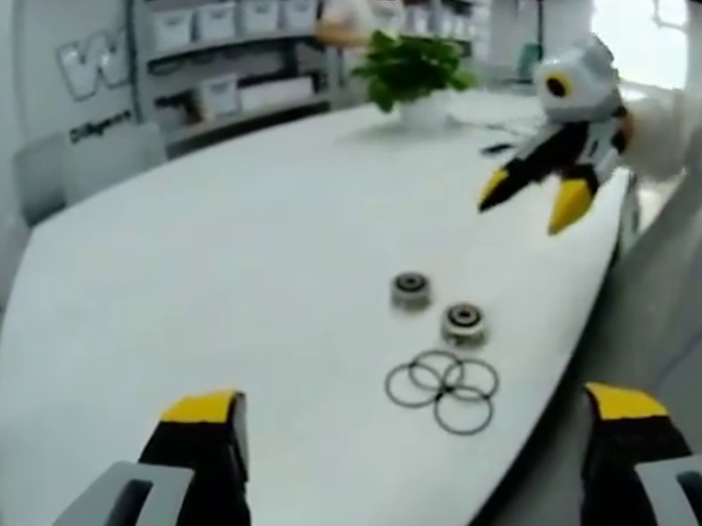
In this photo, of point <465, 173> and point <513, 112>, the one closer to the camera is point <465, 173>.
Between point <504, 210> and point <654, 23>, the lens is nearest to point <504, 210>.
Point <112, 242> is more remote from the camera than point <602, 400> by 46.9 centimeters.
